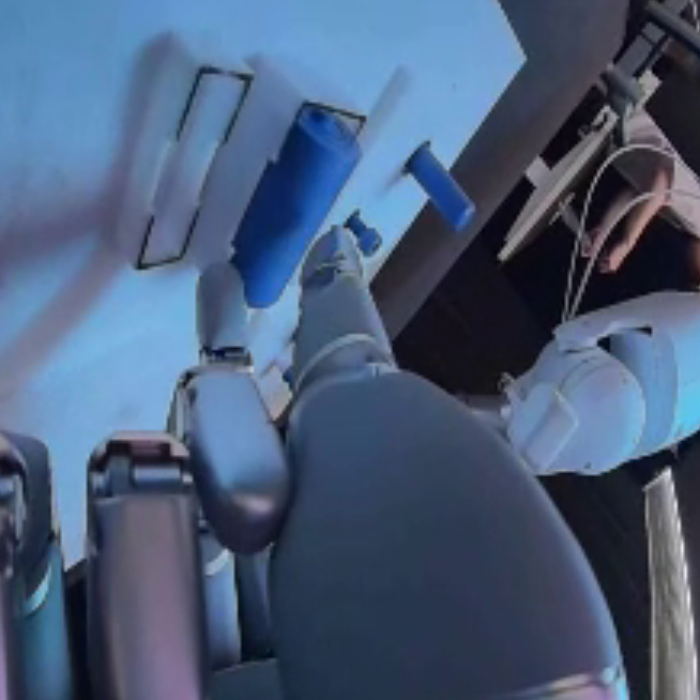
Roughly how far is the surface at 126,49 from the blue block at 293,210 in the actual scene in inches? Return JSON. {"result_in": 2.5}
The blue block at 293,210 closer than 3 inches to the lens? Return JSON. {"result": false}
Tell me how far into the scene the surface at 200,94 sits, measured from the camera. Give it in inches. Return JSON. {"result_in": 3.7}
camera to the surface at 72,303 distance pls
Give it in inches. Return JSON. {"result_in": 4.7}
